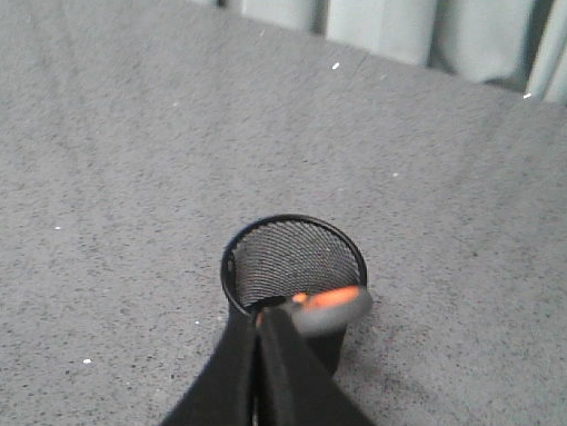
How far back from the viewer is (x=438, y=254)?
1.503ft

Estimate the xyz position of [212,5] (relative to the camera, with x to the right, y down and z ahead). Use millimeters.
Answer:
(-92, -271, 706)

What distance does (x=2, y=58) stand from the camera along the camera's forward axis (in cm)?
60.2

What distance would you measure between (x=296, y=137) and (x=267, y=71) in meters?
0.11

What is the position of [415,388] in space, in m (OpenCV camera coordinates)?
(0.089, 0.119, 0.378)

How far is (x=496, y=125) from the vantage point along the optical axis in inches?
22.69

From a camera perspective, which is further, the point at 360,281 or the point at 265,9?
the point at 265,9

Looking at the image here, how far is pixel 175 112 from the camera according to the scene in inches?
21.98

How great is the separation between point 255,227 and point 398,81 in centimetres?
34.9

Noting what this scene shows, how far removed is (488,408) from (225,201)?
257 millimetres

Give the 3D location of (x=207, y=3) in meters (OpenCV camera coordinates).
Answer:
(-0.100, -0.273, 0.707)

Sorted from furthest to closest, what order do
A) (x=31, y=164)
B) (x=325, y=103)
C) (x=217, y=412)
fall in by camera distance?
(x=325, y=103) → (x=31, y=164) → (x=217, y=412)

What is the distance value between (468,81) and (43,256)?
1.574ft

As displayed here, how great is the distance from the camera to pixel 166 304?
40.5cm

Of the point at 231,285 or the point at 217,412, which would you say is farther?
the point at 231,285

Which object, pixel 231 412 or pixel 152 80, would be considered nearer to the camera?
pixel 231 412

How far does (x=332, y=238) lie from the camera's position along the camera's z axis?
0.35 metres

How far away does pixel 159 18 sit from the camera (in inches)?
26.66

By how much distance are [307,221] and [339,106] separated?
26.8 centimetres

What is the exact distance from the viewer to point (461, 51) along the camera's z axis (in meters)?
0.66

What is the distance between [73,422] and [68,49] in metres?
0.44

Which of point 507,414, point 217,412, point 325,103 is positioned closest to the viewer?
point 217,412

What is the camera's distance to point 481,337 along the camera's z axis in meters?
0.41
